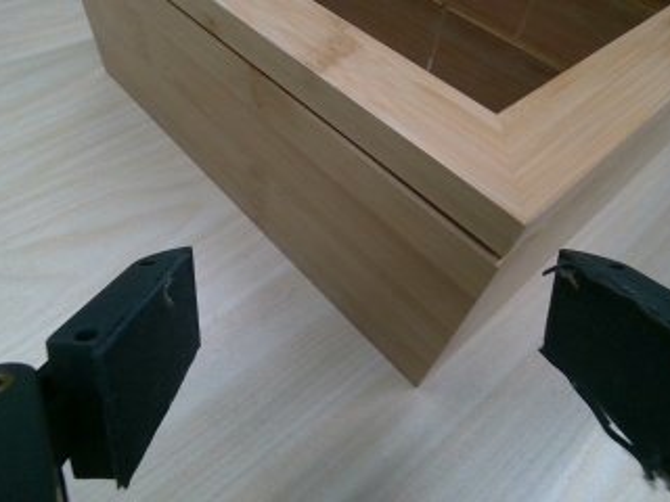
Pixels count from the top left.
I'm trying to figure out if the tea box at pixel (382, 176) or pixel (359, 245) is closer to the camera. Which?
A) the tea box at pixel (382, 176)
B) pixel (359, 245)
A
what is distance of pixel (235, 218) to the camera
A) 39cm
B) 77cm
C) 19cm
C
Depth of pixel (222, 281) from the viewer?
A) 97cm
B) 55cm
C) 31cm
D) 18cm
D
